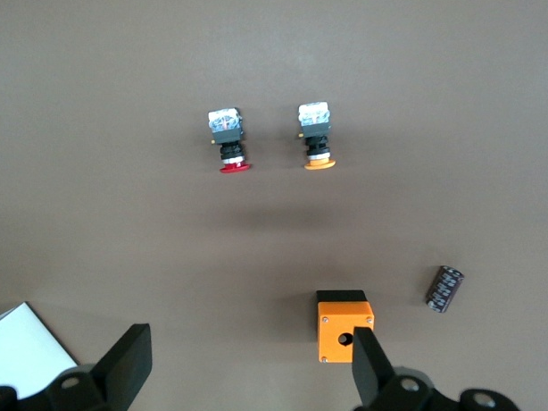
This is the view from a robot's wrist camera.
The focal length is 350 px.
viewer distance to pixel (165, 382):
23 in
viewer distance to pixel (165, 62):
17 in
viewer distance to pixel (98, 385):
4 in
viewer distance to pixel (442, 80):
17 in
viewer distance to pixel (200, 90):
17 in
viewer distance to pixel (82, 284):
21 in
